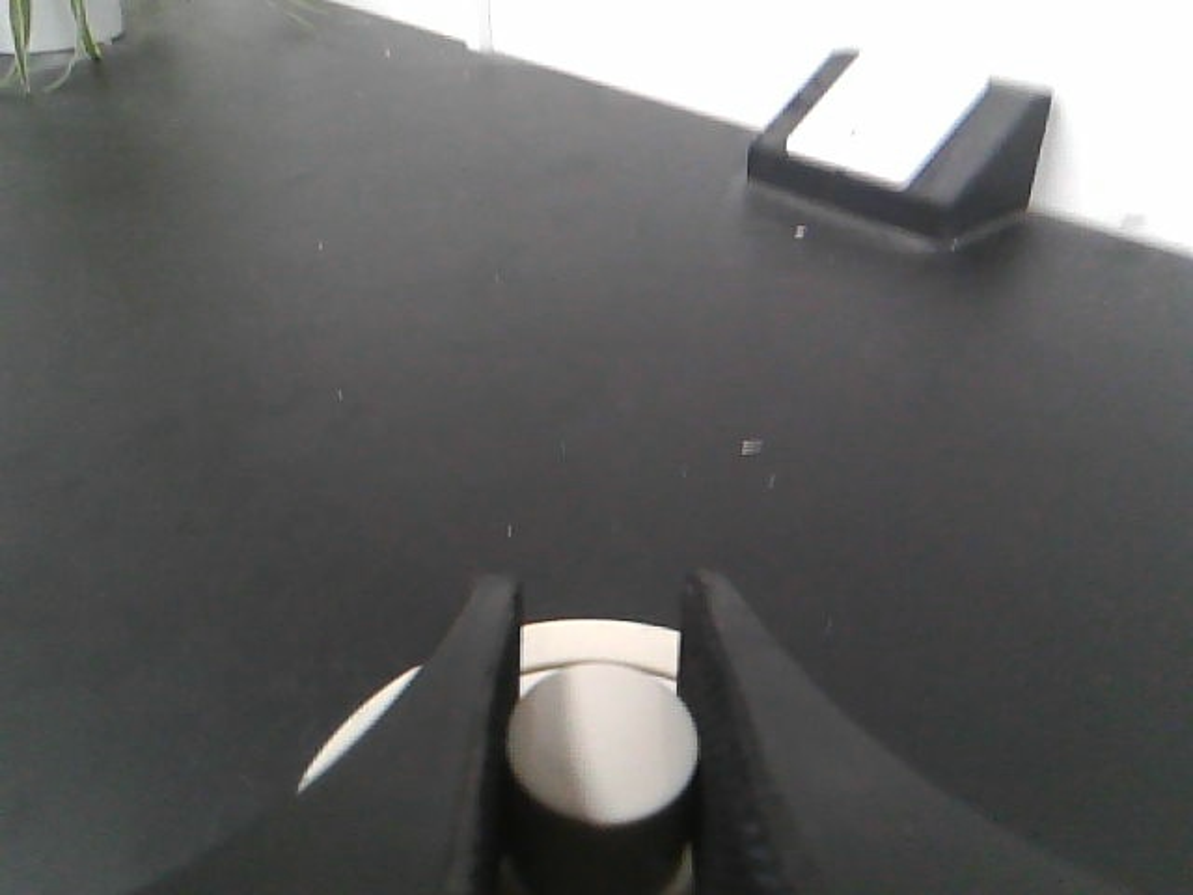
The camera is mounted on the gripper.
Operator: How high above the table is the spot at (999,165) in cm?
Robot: 3.4 cm.
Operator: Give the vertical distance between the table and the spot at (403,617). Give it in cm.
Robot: 0.0 cm.
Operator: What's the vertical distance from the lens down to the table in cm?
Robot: 21.3 cm.
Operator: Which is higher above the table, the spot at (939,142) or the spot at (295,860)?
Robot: The spot at (295,860).
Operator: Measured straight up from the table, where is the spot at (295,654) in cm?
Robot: 0.0 cm.
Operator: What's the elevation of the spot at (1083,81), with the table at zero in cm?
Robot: 7.4 cm.
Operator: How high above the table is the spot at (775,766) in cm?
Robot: 14.5 cm.
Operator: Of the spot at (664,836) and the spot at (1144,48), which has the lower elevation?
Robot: The spot at (1144,48).
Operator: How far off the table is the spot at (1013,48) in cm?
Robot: 8.4 cm.
